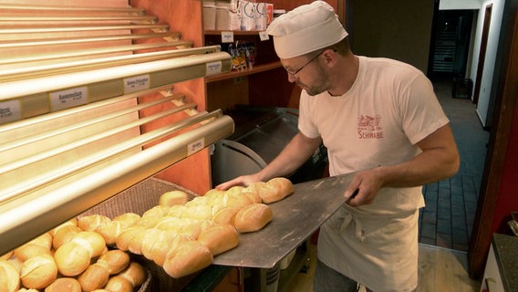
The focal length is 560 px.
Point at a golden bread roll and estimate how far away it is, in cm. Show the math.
Location: (187, 259)
Edge pixels: (163, 267), (210, 251)
Size in pixels = √((210 − 163)² + (267 − 251)²) = 50 px
Physical size ≈ 11.0 cm
Depth = focal length × physical size / size in pixels = 560 × 11.0 / 50 = 123.2 cm
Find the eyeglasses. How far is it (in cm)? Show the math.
Location: (305, 65)
Edge pixels: (290, 74), (325, 50)
Size in pixels = √((325 − 290)² + (74 − 50)²) = 42 px
Physical size ≈ 12.0 cm
Depth = focal length × physical size / size in pixels = 560 × 12.0 / 42 = 160.0 cm
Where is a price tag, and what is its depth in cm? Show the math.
Location: (68, 98)
Edge pixels: (50, 102), (88, 93)
Size in pixels = √((88 − 50)² + (102 − 93)²) = 39 px
Physical size ≈ 7.6 cm
Depth = focal length × physical size / size in pixels = 560 × 7.6 / 39 = 109.1 cm
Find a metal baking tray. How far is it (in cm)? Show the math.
Location: (288, 223)
Edge pixels: (221, 265), (352, 173)
Size in pixels = √((352 − 221)² + (265 − 173)²) = 160 px
Physical size ≈ 39.2 cm
Depth = focal length × physical size / size in pixels = 560 × 39.2 / 160 = 137.2 cm
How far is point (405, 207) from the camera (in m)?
1.723
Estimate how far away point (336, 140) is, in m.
1.739
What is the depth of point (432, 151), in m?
1.567
